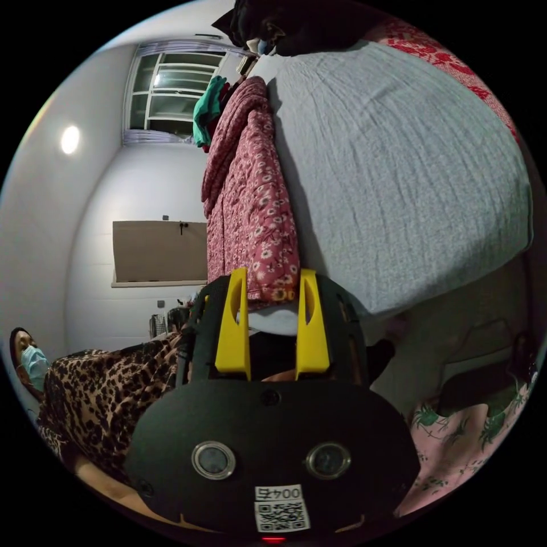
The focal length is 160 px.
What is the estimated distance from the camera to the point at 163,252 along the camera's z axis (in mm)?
1775

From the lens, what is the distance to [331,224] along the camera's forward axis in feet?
0.421

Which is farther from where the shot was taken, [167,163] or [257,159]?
[167,163]

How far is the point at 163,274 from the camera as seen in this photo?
1.867 m

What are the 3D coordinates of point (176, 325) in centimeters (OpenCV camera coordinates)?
(-106.4, 49.3, 149.6)

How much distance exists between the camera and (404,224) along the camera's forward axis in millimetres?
77

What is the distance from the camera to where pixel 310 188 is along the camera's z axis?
0.147 metres

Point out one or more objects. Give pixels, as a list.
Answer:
- pink floral jacket [250, 211]

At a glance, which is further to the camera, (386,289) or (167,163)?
(167,163)

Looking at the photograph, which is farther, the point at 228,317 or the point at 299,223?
the point at 299,223

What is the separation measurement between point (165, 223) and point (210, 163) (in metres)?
1.840

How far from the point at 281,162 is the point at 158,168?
366.2 centimetres

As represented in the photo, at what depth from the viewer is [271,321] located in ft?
0.759

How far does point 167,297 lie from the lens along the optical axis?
185.5cm

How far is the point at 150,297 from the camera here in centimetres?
176.1

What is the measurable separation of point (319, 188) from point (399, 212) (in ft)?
0.269

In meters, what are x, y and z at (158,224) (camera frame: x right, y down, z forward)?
(-1.475, -0.686, 1.627)

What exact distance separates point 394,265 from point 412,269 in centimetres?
1.3
